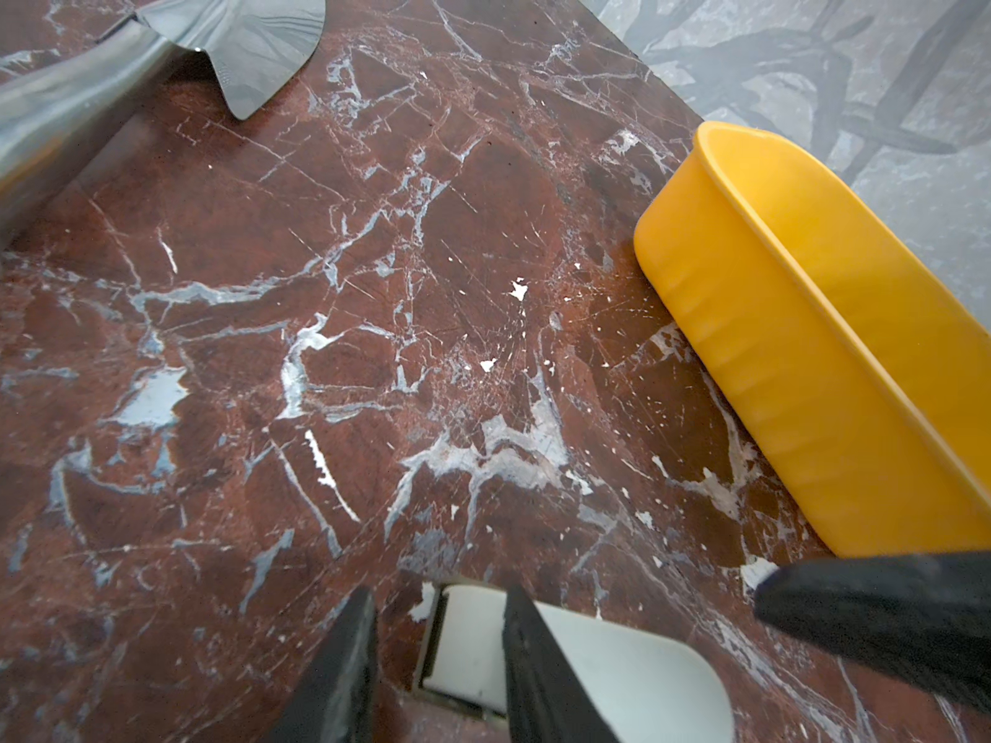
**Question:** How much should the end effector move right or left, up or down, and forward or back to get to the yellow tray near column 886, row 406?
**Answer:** For the tool tip to get to the yellow tray near column 886, row 406, move it 177 millimeters right, 2 millimeters up and 77 millimeters forward.

